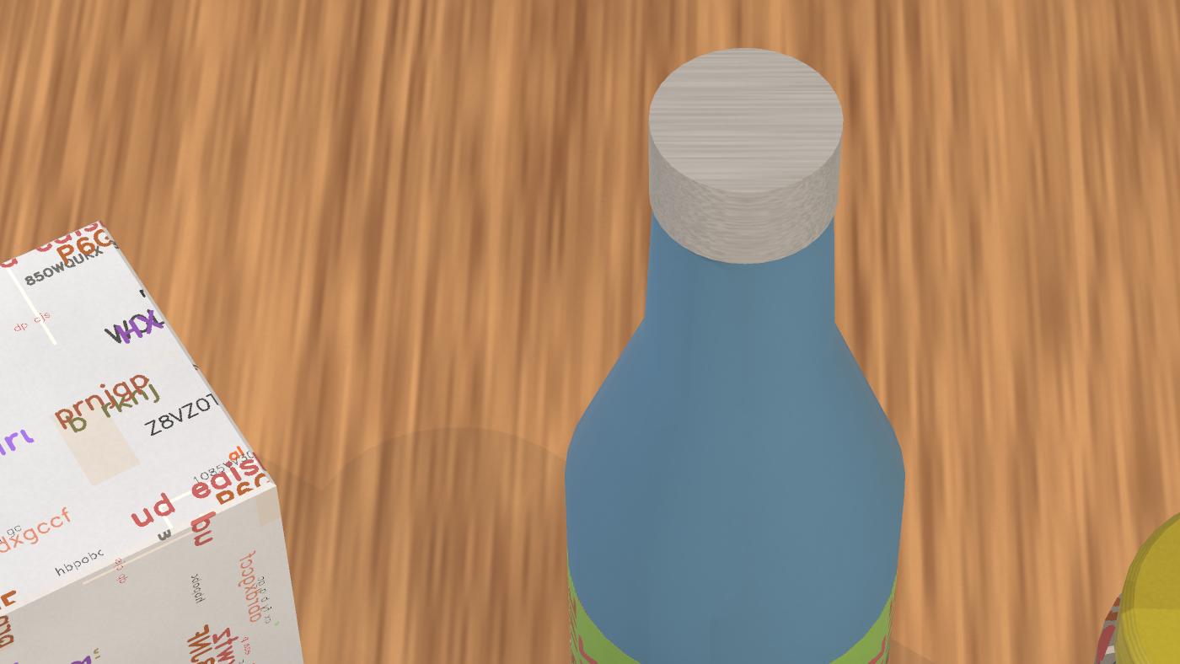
point (304, 610) or point (571, 633) nearer to camera
=> point (571, 633)
What's the depth to the bottle at (737, 403), in mm?
=> 542mm
What's the camera depth reading for point (628, 561), in mm?
=> 568mm
